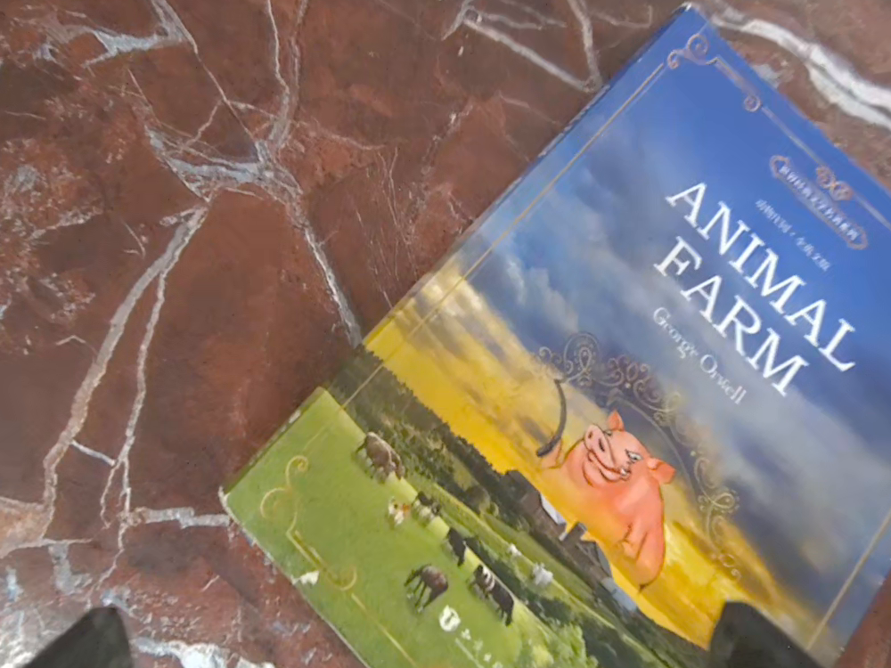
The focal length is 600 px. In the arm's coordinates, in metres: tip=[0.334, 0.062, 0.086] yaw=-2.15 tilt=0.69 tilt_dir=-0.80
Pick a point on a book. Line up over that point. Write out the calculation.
Book: pixel (649, 420)
Going straight down, the gripper lands at: (374, 550)
Offset right in the picture ≈ 0.082 m
Offset up in the picture ≈ 0.031 m
Picture right, in the arm's axes = (cos(yaw), sin(yaw)) = (cos(-2.15), sin(-2.15)) = (-0.547, -0.837)
Picture up, in the arm's axes = (-sin(yaw), cos(yaw)) = (0.837, -0.547)
Move = offset right × picture right + offset up × picture up = 0.082 × (-0.547, -0.837) + 0.031 × (0.837, -0.547) = (-0.019, -0.086) m
New position = tip + move = (0.334, 0.062) + (-0.019, -0.086) = (0.315, -0.024) m
Distance to move = √((-0.019)² + (-0.086)²) = 0.088 m
Lined up before the move (within 0.02 m)? 0.088 ≥ 0.02, so no
